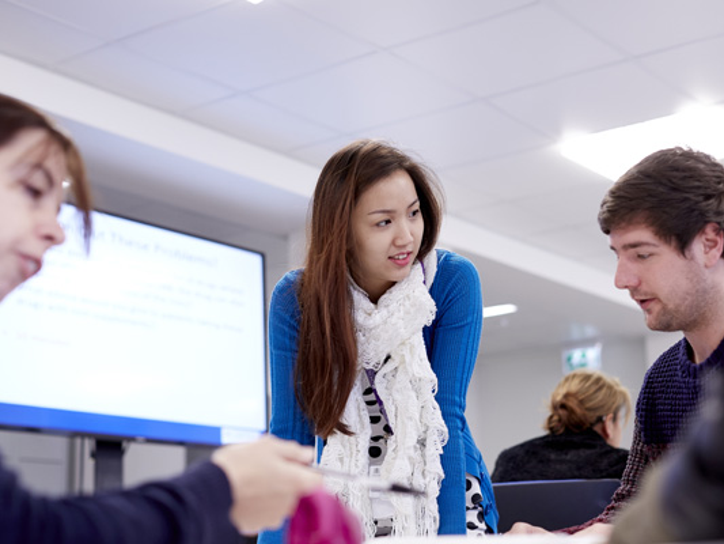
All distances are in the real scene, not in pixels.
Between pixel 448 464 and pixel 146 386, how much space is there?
1.91 m

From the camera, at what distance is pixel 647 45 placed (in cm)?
401

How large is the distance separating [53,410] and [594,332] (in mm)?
6503

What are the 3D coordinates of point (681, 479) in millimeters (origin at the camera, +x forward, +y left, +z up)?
(551, -169, -110)

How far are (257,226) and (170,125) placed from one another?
1206 mm

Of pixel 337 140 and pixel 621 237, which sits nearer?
pixel 621 237

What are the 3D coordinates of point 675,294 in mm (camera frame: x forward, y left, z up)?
(1640, -494, -35)

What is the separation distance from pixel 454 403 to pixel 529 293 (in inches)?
221

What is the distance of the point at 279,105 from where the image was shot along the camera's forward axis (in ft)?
14.8

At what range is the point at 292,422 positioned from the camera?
1.90 meters

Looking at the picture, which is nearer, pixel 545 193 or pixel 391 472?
pixel 391 472

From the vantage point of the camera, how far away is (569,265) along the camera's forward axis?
7.28 meters

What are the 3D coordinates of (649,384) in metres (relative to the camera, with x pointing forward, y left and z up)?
(1.73, -0.48, -0.19)

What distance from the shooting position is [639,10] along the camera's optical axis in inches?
146

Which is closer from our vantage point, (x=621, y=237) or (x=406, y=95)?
(x=621, y=237)

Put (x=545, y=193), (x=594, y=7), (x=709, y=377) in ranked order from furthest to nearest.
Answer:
1. (x=545, y=193)
2. (x=594, y=7)
3. (x=709, y=377)

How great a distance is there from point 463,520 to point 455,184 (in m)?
3.97

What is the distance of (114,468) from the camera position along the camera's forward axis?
2.98 meters

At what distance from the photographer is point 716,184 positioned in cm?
167

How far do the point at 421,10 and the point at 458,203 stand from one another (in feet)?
7.93

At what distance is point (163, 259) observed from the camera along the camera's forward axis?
379cm

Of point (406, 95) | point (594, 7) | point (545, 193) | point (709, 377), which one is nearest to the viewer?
point (709, 377)

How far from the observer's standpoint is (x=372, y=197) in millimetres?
2010
